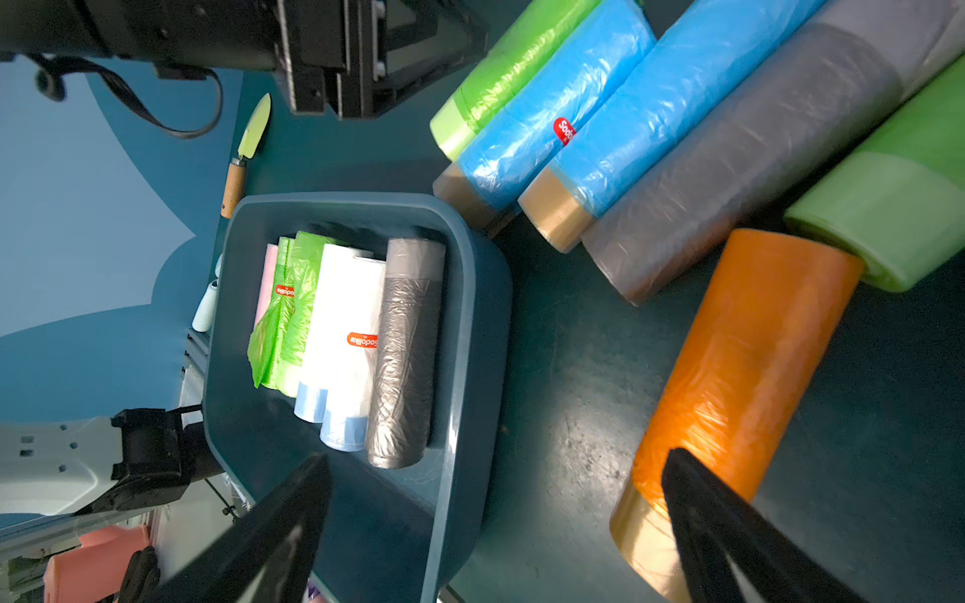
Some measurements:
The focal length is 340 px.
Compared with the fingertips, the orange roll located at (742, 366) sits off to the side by 0.099m to the right.
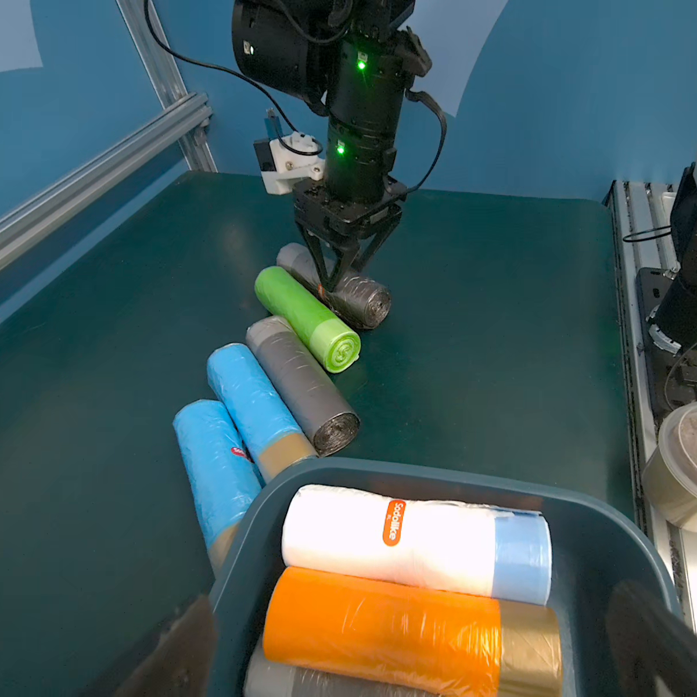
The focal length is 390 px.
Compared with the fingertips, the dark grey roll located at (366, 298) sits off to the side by 0.039m to the left.
